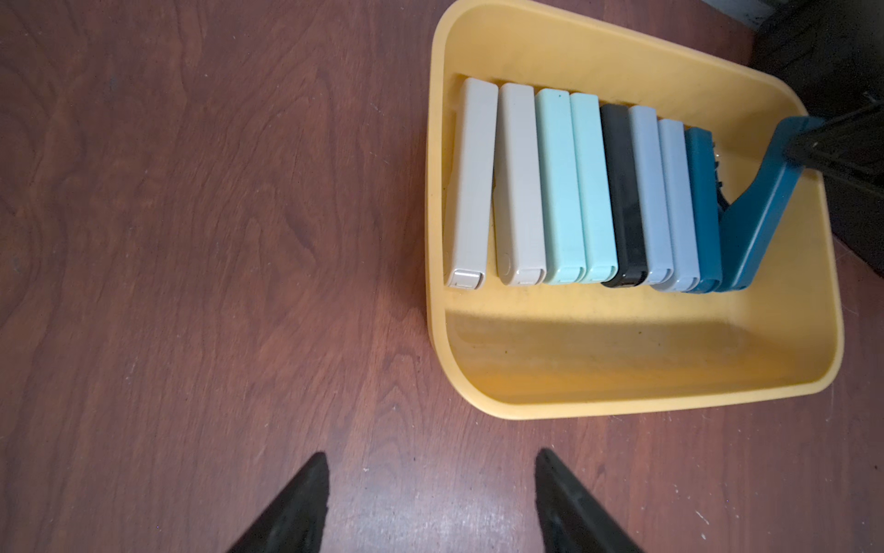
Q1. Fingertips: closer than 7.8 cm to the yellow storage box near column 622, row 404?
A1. No.

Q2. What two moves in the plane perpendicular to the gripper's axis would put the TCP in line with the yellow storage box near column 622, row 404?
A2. Right: 11.3 cm, down: 6.1 cm.

